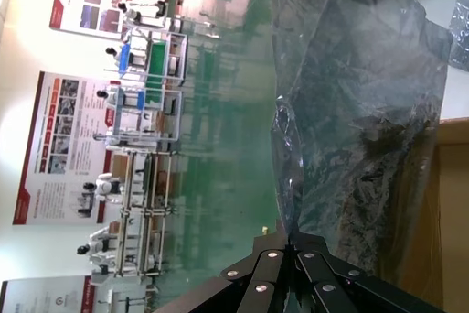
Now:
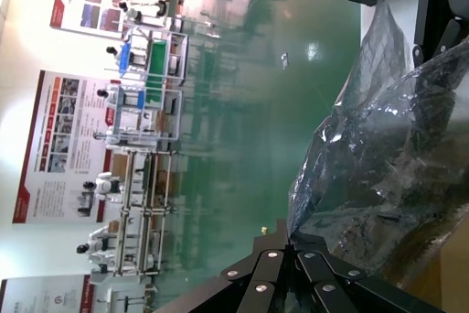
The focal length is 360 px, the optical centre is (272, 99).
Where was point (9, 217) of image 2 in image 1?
[9, 218]
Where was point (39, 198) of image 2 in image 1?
[40, 199]
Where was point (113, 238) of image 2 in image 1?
[114, 239]
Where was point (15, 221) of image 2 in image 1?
[15, 222]
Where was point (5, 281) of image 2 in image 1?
[5, 282]
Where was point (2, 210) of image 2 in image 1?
[2, 212]
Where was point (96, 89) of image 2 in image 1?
[96, 90]
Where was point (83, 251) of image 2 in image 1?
[84, 252]
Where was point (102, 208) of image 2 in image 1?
[103, 209]
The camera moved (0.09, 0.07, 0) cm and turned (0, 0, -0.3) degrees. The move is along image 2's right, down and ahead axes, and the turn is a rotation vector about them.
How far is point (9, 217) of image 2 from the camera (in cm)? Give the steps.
Match in image 1: (9, 218)
Lens distortion: small
With the camera's turn undone = (9, 218) rotated by (0, 0, 0.3) degrees = (8, 217)
Parallax in x = 8 - 9 = -1 px, too small to triangulate
Depth by eye ~ 595.8 cm
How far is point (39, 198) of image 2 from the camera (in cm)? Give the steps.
Match in image 1: (40, 199)
Lens distortion: small
With the camera's turn undone = (40, 199) rotated by (0, 0, 0.3) degrees = (39, 198)
Parallax in x = 39 - 39 = 0 px, too small to triangulate
Depth by eye ~ 615.5 cm
